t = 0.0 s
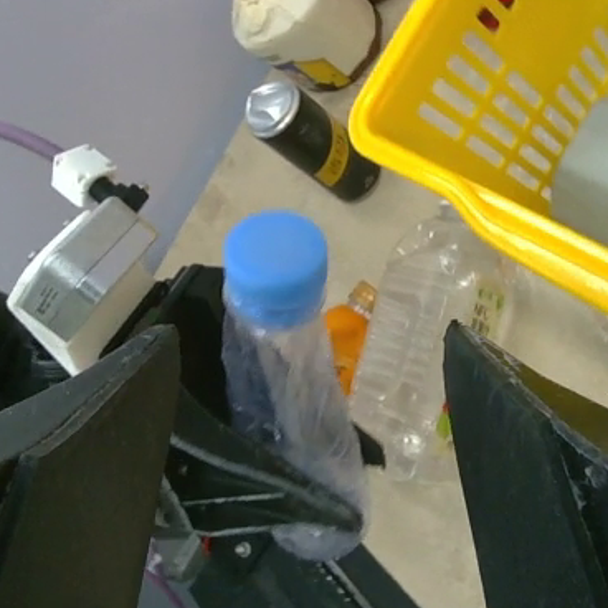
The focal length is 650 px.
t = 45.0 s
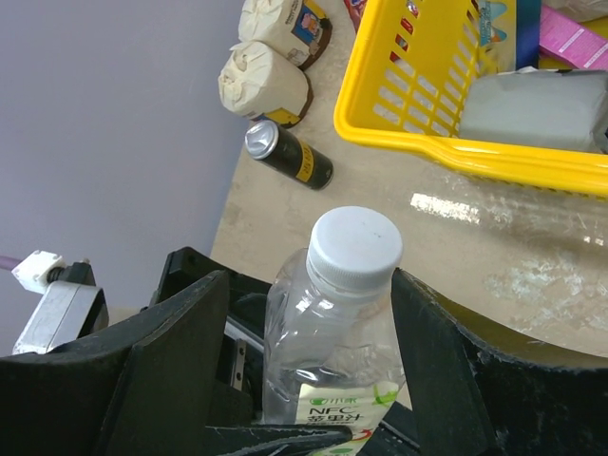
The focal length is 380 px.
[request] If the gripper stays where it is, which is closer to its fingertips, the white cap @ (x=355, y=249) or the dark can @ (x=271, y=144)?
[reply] white cap
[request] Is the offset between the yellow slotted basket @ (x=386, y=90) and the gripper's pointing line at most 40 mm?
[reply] No.
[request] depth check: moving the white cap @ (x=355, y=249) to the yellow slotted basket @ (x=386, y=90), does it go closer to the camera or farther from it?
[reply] farther
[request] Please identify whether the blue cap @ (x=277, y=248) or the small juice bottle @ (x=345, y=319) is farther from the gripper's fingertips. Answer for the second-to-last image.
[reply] small juice bottle
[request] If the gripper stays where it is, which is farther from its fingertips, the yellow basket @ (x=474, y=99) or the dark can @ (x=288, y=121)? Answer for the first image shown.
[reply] dark can
